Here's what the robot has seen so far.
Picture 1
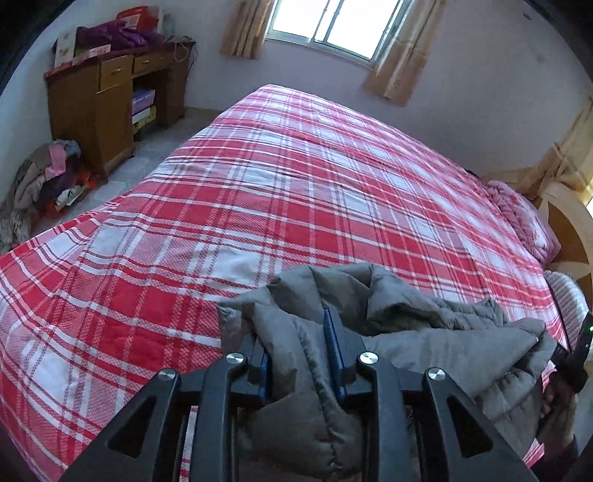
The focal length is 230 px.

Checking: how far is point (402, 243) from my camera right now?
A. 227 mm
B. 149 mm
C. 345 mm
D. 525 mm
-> C
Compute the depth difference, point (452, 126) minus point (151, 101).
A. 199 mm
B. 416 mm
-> B
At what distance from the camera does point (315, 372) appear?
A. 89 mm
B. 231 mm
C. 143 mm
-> A
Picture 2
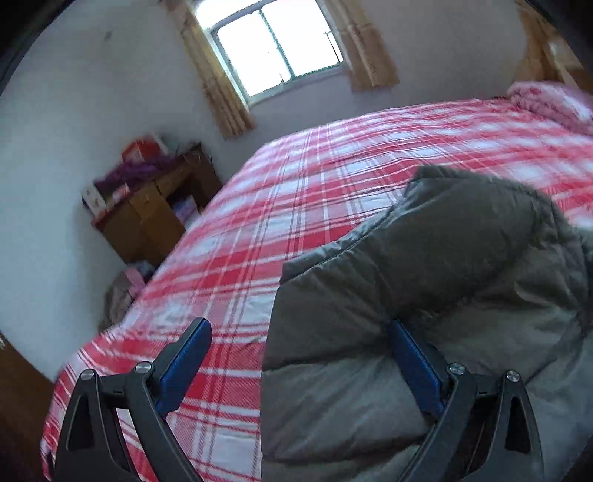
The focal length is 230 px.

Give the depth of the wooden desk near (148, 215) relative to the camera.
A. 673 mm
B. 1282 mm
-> B
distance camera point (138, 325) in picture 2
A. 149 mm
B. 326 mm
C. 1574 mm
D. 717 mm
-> B
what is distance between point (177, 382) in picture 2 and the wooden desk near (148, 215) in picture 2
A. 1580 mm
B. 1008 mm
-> A
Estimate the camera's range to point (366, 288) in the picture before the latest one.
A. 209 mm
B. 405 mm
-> A
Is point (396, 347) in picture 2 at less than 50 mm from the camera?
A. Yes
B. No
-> B
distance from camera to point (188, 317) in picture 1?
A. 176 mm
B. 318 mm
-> A
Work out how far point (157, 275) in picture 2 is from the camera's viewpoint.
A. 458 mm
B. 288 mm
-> A
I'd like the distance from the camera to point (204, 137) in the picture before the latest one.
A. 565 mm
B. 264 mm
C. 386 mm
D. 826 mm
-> C
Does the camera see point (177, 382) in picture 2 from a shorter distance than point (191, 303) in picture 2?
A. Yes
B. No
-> A
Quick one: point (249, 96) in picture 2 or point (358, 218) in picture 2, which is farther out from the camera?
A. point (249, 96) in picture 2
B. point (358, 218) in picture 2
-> A
